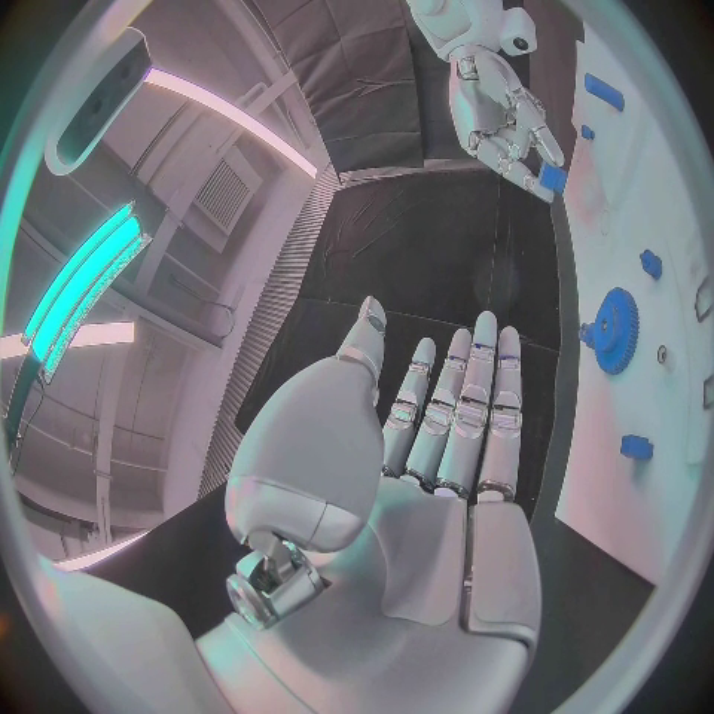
From this vantage point, how far off is the surface at <283, 183>? (Unit: feet)
About 6.0 ft.

When you look at this picture and think about how far things are from the camera, which would you say is nearer, the surface at <267, 198> or the surface at <268, 310>?
The surface at <268, 310>.

Could you estimate how far the surface at <213, 244> is from the camera? (Unit: feet)
About 5.2 ft.

The surface at <234, 170> or the surface at <506, 219>, farther from camera?
The surface at <234, 170>.

How much distance separates the camera from the surface at <301, 211>? (Unit: feet)
About 4.8 ft.

